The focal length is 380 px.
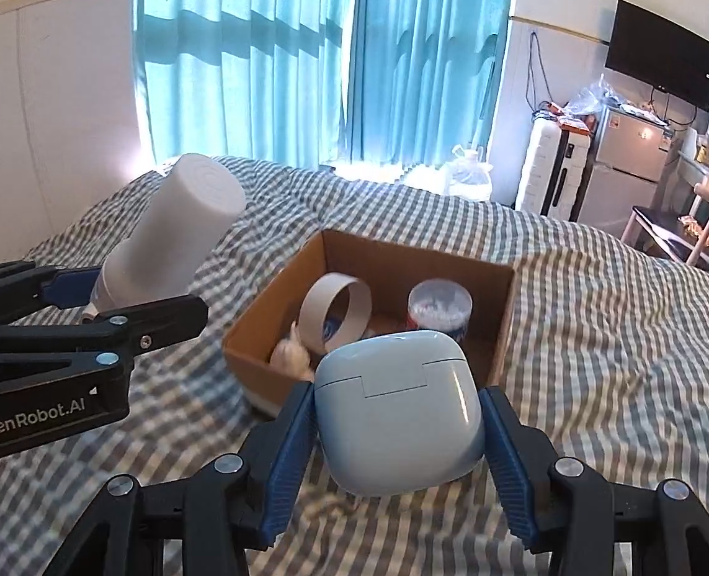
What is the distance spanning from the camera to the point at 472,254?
1.845 feet

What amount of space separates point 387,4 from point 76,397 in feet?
8.001

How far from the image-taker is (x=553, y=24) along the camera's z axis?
1.518 m

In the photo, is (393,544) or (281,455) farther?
(393,544)

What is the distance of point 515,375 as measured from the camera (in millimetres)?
384

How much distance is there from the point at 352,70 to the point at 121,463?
7.740ft

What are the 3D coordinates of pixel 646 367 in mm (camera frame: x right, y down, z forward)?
(372, 103, 380)

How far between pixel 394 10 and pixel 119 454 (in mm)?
2408

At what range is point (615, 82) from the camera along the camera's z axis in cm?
152.0

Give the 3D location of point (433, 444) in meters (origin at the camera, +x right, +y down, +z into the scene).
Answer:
(0.021, 0.042, 0.095)

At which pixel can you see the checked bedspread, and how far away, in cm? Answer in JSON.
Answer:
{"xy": [617, 372], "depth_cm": 34.9}

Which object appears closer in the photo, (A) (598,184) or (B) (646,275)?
(B) (646,275)

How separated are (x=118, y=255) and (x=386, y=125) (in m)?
2.410

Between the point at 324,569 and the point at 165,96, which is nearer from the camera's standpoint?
the point at 324,569

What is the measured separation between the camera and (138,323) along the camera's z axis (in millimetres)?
119

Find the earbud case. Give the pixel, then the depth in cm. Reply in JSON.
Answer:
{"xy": [399, 410], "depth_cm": 10.1}

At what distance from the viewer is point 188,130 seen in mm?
1140

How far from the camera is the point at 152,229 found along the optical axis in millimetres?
127

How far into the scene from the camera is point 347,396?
0.346ft
